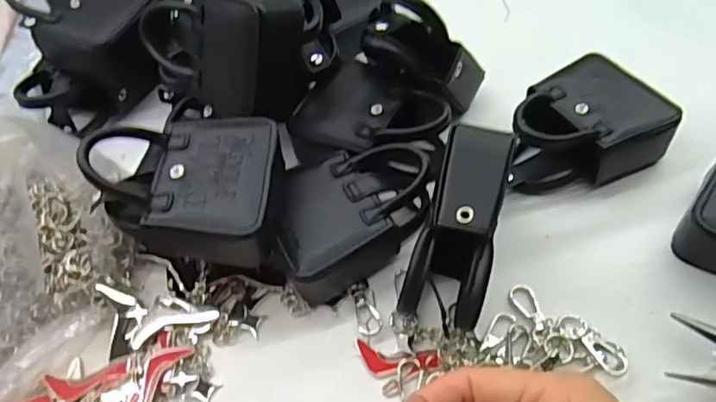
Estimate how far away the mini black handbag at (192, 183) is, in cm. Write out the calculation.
Edges: (79, 168), (282, 168)
Actual span ≈ 11.2 cm
Span in pixels = 282 − 79 = 203 px
Focal length ≈ 560 px
Depth = focal length × actual span / span in pixels = 560 × 11.2 / 203 = 30.9 cm
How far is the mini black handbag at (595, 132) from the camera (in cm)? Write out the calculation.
Edges: (512, 118), (681, 118)
Actual span ≈ 10.6 cm
Span in pixels = 681 − 512 = 169 px
Depth = focal length × actual span / span in pixels = 560 × 10.6 / 169 = 35.1 cm
